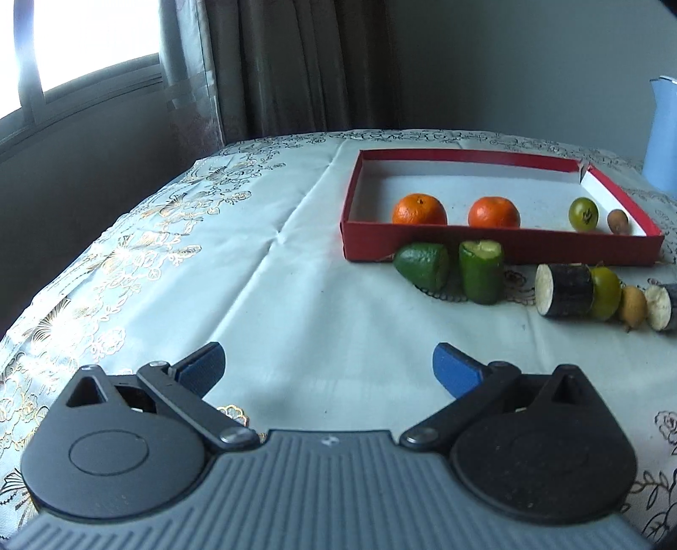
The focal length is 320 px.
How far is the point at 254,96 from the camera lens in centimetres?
67.3

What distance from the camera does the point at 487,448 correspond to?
5.1 centimetres

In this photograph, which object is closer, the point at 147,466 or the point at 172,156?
the point at 147,466

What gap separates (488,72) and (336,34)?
1.903ft

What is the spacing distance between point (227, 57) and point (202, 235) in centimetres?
54.2

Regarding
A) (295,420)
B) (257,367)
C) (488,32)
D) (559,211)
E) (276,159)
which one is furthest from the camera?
(488,32)

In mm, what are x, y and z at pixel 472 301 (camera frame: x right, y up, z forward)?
(93, -21, 192)

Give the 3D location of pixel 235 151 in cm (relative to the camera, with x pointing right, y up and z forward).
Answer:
(-19.8, 24.6, 60.6)

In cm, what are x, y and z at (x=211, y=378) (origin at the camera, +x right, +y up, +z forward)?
(-5.1, -4.7, 12.4)

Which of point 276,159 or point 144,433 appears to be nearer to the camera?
point 144,433

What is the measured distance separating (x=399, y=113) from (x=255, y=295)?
124.8cm

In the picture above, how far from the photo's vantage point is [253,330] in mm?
193

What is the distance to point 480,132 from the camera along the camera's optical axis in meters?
0.55

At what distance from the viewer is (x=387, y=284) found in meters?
0.22

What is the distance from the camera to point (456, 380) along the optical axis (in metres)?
0.12

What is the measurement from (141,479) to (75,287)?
0.32 metres

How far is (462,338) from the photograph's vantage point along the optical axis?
0.554 feet

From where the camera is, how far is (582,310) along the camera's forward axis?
0.15 m

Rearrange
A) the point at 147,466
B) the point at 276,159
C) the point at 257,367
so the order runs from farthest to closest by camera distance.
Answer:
the point at 276,159
the point at 257,367
the point at 147,466

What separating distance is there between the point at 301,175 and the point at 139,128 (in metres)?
0.56

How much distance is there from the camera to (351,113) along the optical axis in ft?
3.45

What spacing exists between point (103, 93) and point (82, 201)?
0.910ft

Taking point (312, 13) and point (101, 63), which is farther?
point (312, 13)
